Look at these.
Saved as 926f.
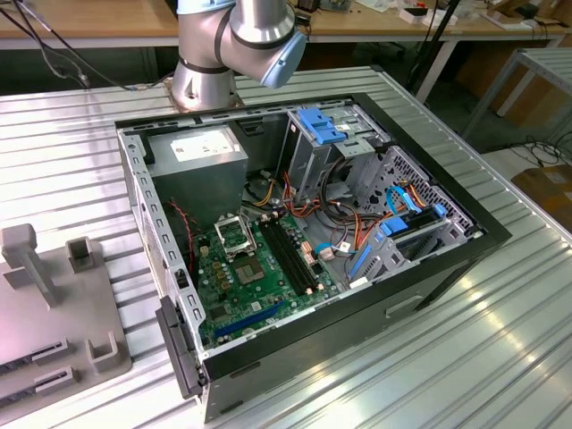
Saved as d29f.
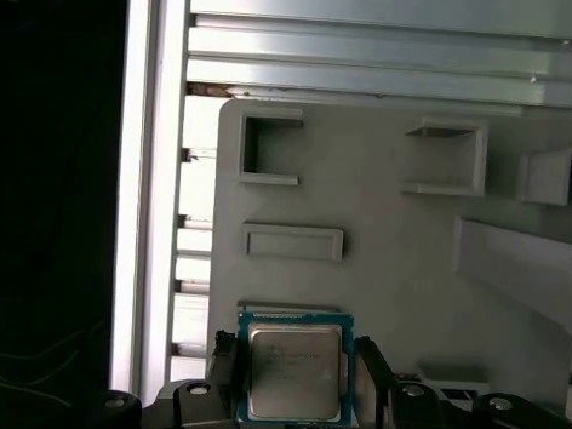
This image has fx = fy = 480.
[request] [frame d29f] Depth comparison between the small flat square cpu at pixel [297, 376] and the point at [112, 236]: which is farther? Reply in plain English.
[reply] The point at [112, 236] is farther.
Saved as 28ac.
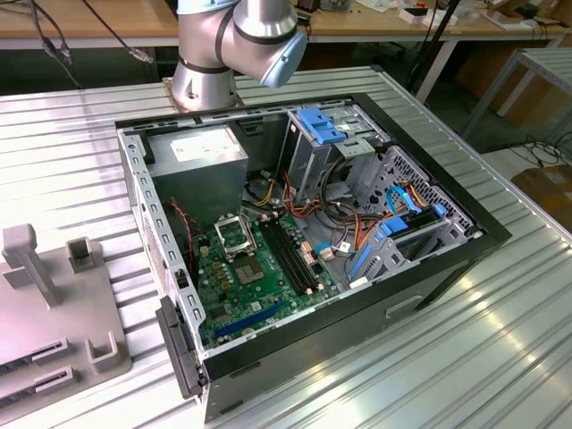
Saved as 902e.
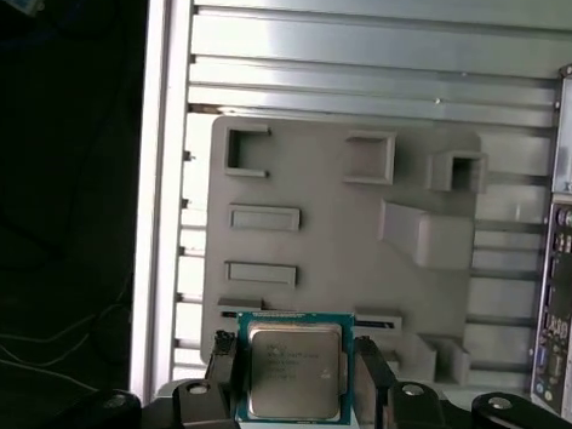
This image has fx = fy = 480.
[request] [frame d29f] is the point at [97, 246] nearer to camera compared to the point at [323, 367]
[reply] No.
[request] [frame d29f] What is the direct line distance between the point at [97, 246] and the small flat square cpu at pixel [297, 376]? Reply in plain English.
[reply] It's about 42 inches.
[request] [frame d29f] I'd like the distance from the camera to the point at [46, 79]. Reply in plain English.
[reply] Depth: 43 inches.
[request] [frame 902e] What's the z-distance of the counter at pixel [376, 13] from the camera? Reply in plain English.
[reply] I'd estimate 15 inches.
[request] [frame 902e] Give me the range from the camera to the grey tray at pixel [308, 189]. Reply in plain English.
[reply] It's roughly 15 inches from the lens.
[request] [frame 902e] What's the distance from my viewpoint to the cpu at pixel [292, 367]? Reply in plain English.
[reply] The cpu at pixel [292, 367] sits about 6 inches away.
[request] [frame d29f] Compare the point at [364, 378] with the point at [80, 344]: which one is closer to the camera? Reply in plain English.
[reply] The point at [364, 378] is nearer.
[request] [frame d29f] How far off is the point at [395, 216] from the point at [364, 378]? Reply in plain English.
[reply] I get 6 inches.
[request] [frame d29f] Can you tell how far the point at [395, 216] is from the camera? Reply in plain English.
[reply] Roughly 11 inches from the viewpoint.
